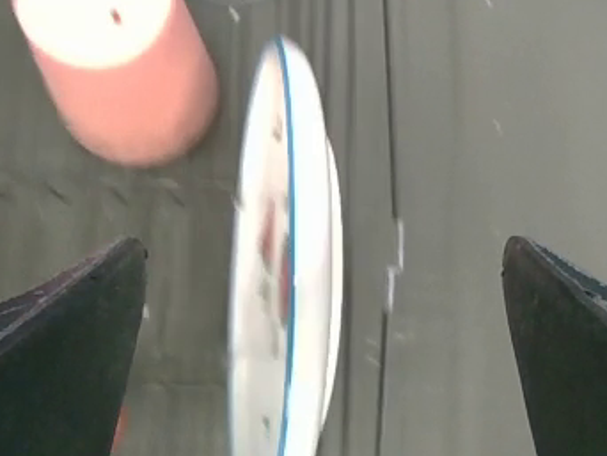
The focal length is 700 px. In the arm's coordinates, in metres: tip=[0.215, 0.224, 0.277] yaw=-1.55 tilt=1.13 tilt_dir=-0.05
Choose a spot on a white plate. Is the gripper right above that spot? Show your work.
White plate: at (288, 421)
Where the gripper would land: (299, 275)
Error right in the picture ≈ -0.001 m
Error up in the picture ≈ -0.041 m
Picture right, in the arm's axes = (cos(yaw), sin(yaw)) = (cos(-1.55), sin(-1.55)) = (0.021, -1.000)
Picture up, in the arm's axes = (-sin(yaw), cos(yaw)) = (1.000, 0.021)
Move = error right * picture right + error up * picture up = -0.001 * (0.021, -1.000) + (-0.041) * (1.000, 0.021) = (-0.041, 0.000) m
Goal = tip + move = (0.215, 0.224) + (-0.041, 0.000) = (0.174, 0.224) m
Length of the move = sqrt((-0.041)^2 + 0.000^2) = 0.041 m
Lined up (within 0.02 m)? 0.041 >= 0.02, so no
